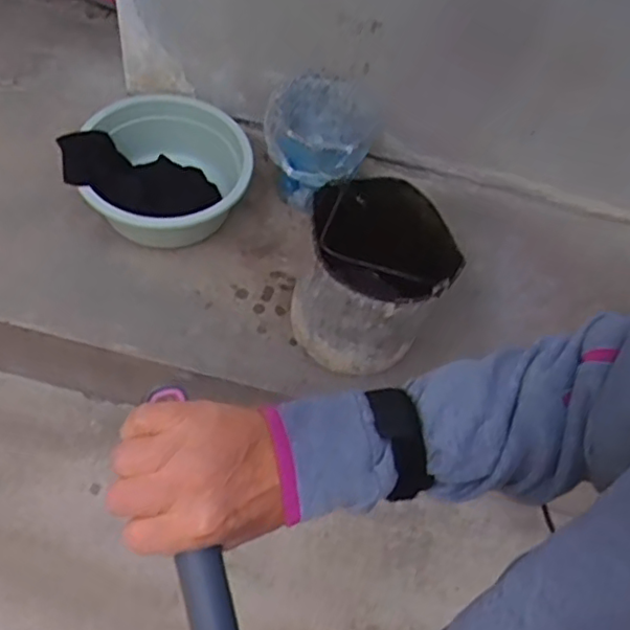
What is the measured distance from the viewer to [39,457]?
1.360 m

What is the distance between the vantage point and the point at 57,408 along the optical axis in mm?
1467

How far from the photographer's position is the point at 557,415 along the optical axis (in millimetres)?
372

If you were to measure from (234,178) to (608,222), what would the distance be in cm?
89.9

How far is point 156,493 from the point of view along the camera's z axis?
1.145ft

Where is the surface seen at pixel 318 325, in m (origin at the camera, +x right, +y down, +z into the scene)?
(0.007, 0.021, 1.234)

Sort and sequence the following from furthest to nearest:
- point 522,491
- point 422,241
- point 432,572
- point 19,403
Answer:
point 19,403 > point 432,572 > point 422,241 > point 522,491

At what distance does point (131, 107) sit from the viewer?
1495 mm

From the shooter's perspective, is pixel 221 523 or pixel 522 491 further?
pixel 522 491

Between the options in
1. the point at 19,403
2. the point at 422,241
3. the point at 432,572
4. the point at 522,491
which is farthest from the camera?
the point at 19,403

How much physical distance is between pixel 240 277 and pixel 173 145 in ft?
1.211

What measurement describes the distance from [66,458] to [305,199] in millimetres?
770

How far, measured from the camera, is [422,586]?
1.330 meters

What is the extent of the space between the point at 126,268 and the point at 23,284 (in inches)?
8.01

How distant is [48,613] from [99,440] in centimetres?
34.0

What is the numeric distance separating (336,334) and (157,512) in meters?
0.846

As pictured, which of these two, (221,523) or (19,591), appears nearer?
(221,523)

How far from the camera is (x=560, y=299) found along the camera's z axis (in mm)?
1424

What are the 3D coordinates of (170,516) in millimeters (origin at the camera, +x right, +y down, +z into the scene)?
(-78, 108, 346)

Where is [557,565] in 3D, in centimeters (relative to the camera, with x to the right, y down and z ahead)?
(10.0, 10.3, 26.5)

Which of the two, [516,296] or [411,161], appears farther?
[411,161]

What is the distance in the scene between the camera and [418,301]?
105.1cm

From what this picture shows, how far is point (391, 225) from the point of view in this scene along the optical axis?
1.175m
